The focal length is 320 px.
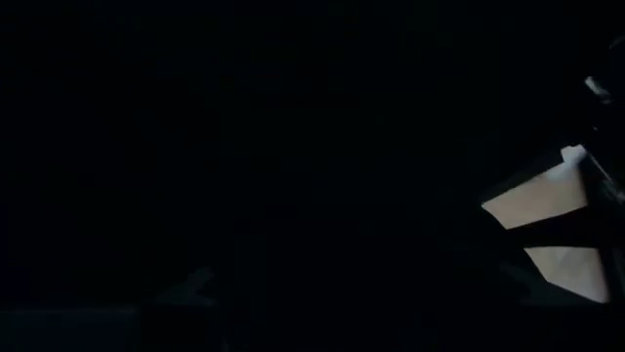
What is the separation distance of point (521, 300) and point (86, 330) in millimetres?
67

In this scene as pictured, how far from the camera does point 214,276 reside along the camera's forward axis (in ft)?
0.224

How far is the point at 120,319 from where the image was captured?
3.5 centimetres

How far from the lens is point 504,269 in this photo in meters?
0.069

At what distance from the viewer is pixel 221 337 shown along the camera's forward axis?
62 mm

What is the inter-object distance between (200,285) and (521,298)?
0.062 m

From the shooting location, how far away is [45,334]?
36 mm

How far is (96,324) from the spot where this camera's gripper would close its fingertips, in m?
0.082

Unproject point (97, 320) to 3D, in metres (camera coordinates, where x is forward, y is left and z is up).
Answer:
(0.035, 0.024, -0.016)

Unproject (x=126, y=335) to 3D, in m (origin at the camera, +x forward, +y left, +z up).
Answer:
(0.036, 0.022, -0.018)

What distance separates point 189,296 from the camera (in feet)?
0.193

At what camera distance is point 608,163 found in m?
0.164

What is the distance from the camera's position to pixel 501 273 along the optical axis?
0.067 m

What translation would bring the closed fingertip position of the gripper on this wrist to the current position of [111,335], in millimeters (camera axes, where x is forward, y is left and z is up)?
(-74, 33, 1)

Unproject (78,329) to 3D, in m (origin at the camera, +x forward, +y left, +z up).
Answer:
(0.036, 0.027, -0.017)

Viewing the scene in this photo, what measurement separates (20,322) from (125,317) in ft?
0.038

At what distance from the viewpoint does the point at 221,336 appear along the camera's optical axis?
6.2cm
